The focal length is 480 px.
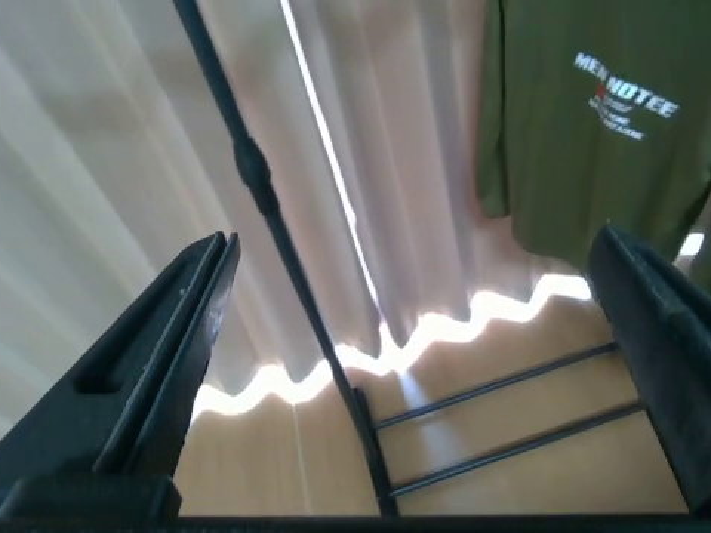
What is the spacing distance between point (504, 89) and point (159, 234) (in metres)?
0.627

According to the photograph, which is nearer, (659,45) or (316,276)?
(659,45)

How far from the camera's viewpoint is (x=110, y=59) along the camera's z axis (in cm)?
65.1

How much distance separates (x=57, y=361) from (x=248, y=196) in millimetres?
552

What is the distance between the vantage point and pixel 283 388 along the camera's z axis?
4.036ft

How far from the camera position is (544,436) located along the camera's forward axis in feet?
3.397

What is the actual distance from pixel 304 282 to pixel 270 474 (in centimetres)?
68.0

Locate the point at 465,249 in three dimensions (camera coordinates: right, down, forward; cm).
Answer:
(24.7, -3.9, 106.7)

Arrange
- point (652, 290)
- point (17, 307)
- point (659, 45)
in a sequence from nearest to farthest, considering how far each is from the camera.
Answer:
point (652, 290), point (659, 45), point (17, 307)

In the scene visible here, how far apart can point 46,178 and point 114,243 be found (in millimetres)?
148

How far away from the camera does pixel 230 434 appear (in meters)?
1.222

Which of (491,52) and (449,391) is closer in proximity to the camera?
(491,52)

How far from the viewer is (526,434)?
1054 millimetres

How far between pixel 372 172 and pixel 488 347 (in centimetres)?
59.9

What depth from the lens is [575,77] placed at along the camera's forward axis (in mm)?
619

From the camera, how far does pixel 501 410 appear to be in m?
1.103

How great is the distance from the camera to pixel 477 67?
782 mm

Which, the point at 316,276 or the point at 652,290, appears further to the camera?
the point at 316,276

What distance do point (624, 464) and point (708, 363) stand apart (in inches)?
41.22

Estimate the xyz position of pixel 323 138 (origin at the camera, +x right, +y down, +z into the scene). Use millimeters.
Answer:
(-52, -215, 806)

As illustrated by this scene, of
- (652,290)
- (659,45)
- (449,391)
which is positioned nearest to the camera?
(652,290)

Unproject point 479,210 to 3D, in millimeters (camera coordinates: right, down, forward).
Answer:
(259, -117, 997)

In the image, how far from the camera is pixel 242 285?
0.966 m
